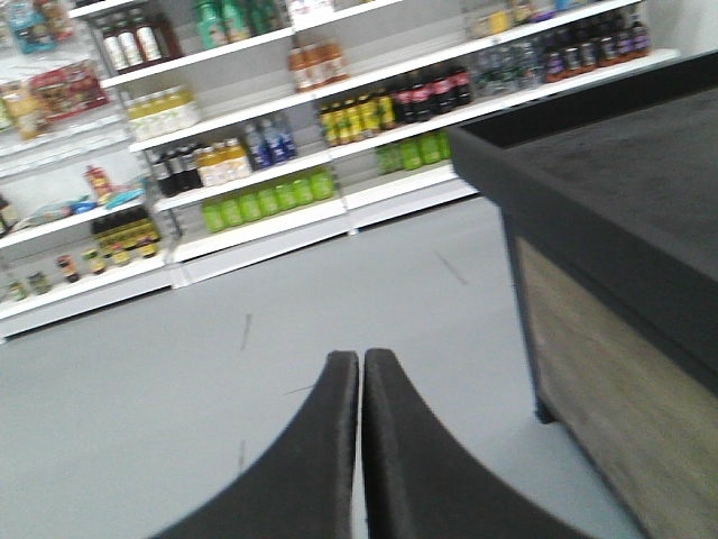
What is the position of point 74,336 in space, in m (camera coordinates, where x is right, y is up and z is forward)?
(-1.298, -0.389, 2.595)

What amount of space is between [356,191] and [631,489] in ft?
7.14

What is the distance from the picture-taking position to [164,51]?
8.515 feet

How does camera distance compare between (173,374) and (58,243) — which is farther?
(58,243)

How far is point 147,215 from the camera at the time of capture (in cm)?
299.5

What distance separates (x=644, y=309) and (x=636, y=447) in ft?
1.33

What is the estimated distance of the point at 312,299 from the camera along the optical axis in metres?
2.29

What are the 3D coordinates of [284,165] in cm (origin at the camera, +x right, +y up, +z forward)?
(-35.4, 42.9, 275.7)

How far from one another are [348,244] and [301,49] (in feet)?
3.19

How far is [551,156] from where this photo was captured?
1039 mm

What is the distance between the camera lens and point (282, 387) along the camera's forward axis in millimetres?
1789

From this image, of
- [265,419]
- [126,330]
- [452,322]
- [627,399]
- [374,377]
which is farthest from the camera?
[126,330]

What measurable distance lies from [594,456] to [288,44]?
2413 mm

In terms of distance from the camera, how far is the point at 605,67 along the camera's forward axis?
2776 millimetres

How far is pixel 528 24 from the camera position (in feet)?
8.99

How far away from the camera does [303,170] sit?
292.5 cm

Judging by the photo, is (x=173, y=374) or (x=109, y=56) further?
(x=109, y=56)

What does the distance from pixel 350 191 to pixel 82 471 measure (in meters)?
1.81

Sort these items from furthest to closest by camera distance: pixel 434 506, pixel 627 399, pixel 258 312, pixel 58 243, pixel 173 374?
1. pixel 58 243
2. pixel 258 312
3. pixel 173 374
4. pixel 627 399
5. pixel 434 506

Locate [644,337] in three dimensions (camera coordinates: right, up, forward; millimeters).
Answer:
(385, -114, 747)

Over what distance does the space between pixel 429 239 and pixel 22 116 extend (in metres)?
2.06

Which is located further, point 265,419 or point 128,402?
point 128,402

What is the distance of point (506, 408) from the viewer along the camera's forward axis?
56.79 inches
